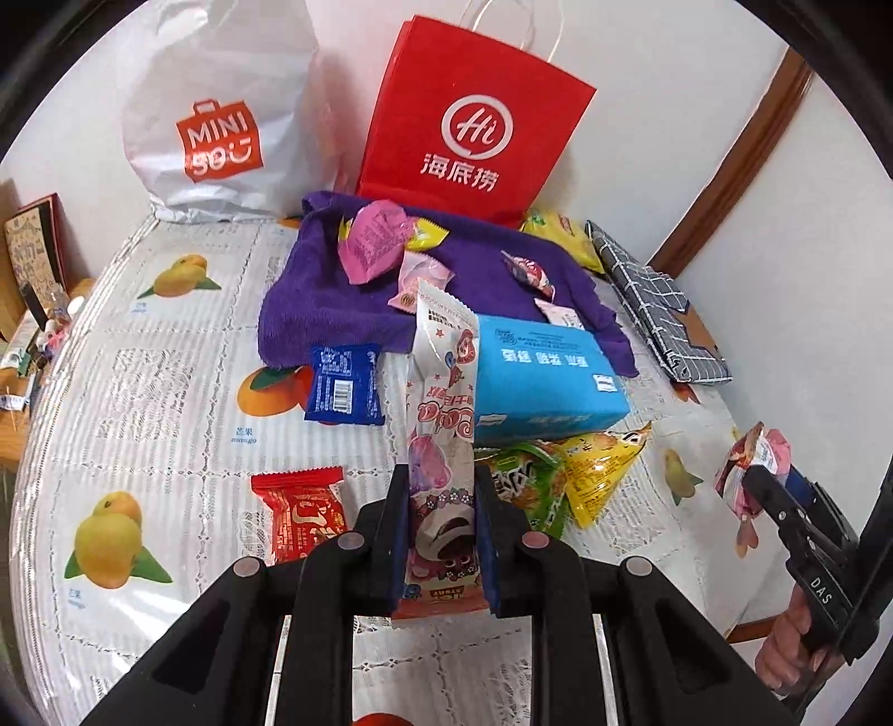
Operator: how wide is the dark blue snack pouch, more than 80 millimetres? Yes or no?
Robot: No.
Operator: What is the depth value of the dark blue snack pouch? Roughly is fine.
Robot: 219 millimetres.
Operator: Find the depth of the white plastic bag located at (237, 129). Roughly is fine.
Robot: 220 millimetres.
Operator: Let me know the depth of the yellow chip bag located at (596, 459). Roughly is fine.
Robot: 226 millimetres.
